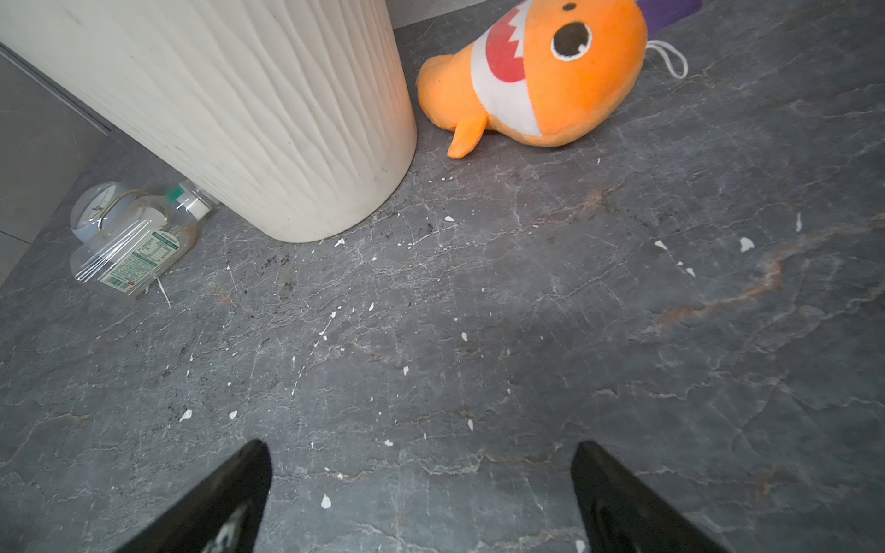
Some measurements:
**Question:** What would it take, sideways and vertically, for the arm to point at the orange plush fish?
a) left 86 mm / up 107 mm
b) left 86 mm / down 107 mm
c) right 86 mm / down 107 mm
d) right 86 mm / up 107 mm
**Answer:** d

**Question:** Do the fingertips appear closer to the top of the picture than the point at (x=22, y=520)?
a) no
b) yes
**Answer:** b

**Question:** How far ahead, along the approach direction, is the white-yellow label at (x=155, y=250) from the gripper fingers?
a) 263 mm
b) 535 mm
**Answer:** a

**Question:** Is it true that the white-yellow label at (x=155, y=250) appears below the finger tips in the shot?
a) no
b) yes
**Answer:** a

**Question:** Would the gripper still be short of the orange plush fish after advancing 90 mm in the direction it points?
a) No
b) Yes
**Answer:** b

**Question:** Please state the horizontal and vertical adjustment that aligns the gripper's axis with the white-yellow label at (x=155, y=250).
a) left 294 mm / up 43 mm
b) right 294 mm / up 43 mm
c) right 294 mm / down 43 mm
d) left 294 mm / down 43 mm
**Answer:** d

